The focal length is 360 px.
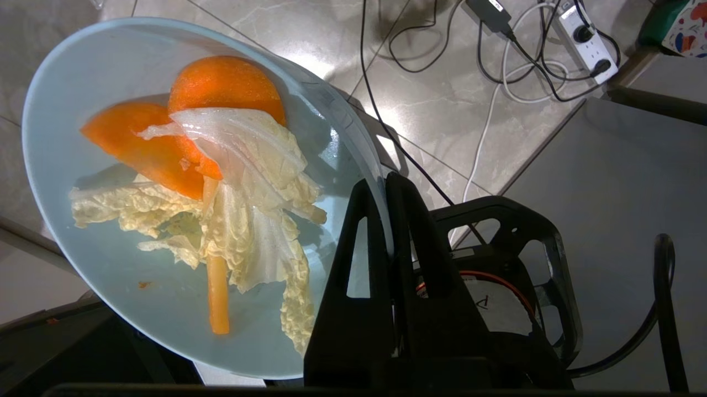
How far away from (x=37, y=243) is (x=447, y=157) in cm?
141.5

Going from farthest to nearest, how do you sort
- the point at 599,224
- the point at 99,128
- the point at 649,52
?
the point at 649,52 → the point at 599,224 → the point at 99,128

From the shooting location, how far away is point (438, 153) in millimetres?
1062

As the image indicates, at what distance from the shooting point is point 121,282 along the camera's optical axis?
0.177 metres

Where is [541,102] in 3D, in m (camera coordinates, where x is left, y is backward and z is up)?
(-0.515, -0.986, 0.273)

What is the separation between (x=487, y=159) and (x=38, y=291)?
144.6 centimetres

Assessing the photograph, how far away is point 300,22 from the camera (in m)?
0.918

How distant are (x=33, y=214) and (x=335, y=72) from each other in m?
1.143

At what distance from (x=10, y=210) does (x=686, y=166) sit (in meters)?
1.850

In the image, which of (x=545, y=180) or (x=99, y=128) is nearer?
(x=99, y=128)

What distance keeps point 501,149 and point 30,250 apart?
1569 mm

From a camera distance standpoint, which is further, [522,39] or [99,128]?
[522,39]

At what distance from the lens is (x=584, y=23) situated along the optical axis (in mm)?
866

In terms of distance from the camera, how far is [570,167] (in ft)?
2.848

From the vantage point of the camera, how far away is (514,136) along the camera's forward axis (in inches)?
40.62

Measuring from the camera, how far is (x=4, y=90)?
102.4 cm

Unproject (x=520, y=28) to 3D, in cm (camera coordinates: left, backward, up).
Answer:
(-41.9, -90.4, 44.1)

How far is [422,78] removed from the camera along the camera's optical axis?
969mm

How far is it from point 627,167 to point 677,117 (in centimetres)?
14.2

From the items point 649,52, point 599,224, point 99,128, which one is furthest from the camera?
point 649,52

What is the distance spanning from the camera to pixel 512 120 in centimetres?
101.1

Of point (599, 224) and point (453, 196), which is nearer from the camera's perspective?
point (599, 224)

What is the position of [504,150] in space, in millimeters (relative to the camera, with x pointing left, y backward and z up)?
(-438, -1049, 148)
